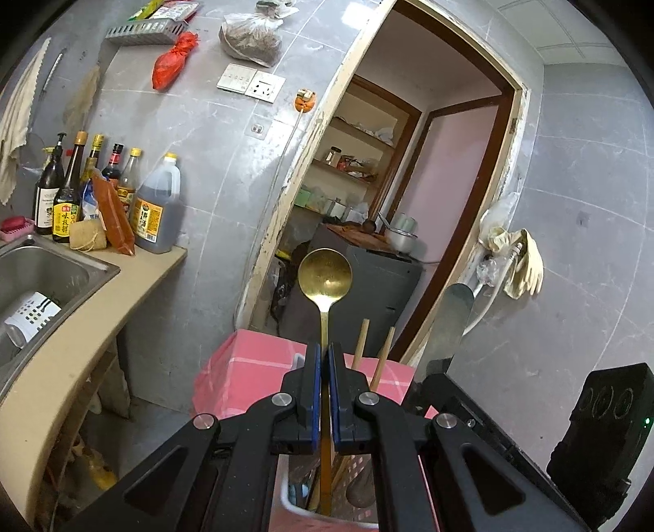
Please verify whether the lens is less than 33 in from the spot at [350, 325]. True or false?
false
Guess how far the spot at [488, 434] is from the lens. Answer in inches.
About 3.5 in.
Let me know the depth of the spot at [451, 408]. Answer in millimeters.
The depth is 113 mm.
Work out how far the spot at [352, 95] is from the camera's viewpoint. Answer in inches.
The camera is 65.6 in from the spot at [352, 95].
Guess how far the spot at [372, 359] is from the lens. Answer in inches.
That's 20.5 in.
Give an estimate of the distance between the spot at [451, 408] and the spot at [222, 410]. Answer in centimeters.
Around 27.9 cm, point to point.
